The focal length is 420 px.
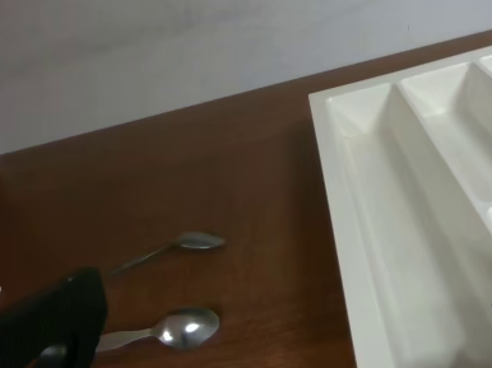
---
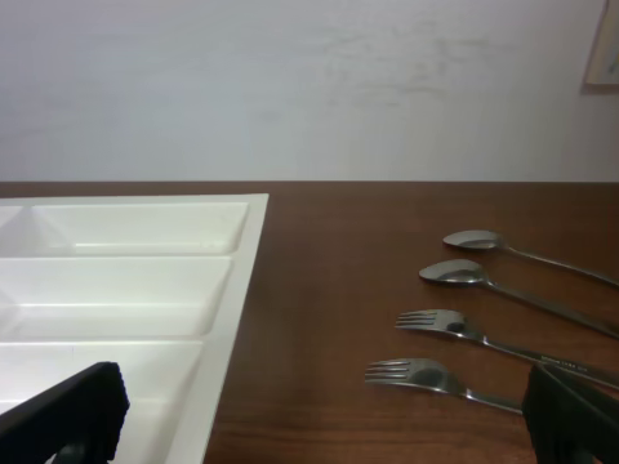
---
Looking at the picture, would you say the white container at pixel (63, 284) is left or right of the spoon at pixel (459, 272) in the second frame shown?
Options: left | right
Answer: left
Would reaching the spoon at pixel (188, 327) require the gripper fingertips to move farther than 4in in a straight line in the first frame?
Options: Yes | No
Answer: Yes
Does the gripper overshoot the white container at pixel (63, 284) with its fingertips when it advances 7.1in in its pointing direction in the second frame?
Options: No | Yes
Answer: No
